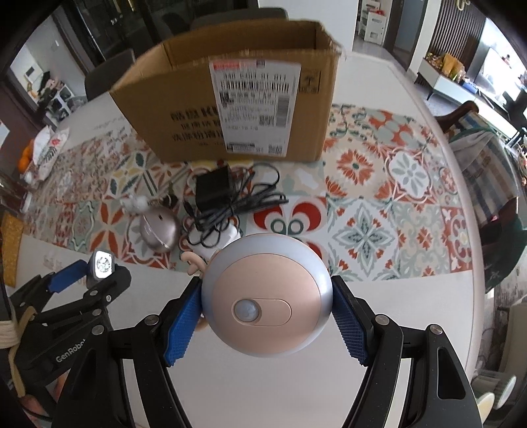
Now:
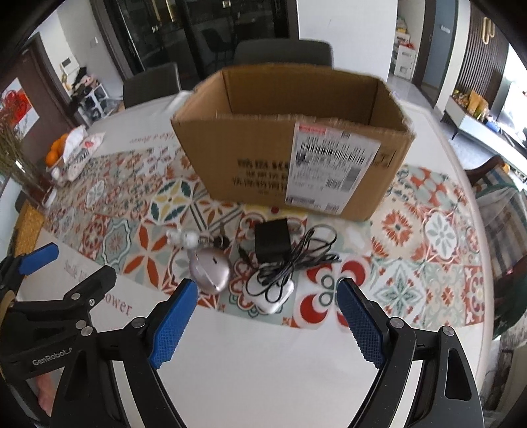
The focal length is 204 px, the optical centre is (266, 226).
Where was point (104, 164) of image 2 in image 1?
[70, 156]
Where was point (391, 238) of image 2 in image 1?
[349, 177]
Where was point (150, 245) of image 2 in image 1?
[110, 218]
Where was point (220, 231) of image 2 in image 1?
[168, 191]
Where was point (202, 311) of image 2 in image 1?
[156, 272]
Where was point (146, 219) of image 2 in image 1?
[106, 196]
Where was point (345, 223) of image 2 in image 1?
[294, 165]
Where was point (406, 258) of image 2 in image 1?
[369, 197]
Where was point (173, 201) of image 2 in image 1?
[128, 174]
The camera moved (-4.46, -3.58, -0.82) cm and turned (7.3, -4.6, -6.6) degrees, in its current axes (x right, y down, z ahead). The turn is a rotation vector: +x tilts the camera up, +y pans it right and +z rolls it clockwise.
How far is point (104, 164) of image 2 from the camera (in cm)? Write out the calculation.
In image 1: (70, 156)
Lens distortion: too large to triangulate
Estimated depth ≈ 42.6 cm
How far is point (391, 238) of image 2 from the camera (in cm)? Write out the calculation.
In image 1: (349, 177)
Lens distortion: too large to triangulate
Estimated depth ≈ 24.5 cm
